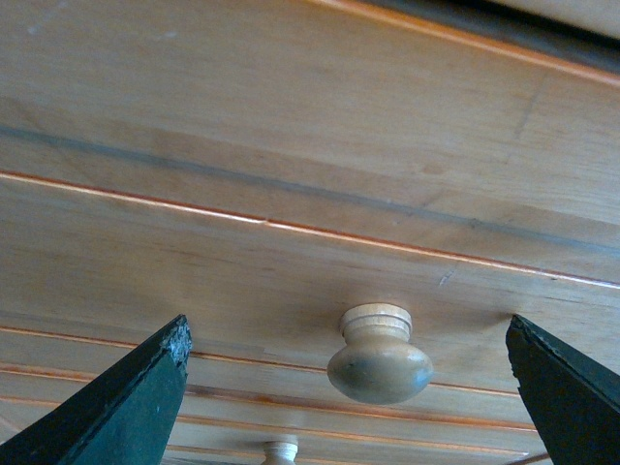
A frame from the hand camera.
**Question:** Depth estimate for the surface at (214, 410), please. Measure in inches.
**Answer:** Its depth is about 6.7 inches.

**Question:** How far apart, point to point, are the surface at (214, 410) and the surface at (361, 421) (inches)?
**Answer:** Best guess: 2.7 inches.

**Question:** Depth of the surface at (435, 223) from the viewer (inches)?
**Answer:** Looks like 2.9 inches.

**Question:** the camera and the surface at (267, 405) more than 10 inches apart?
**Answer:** no

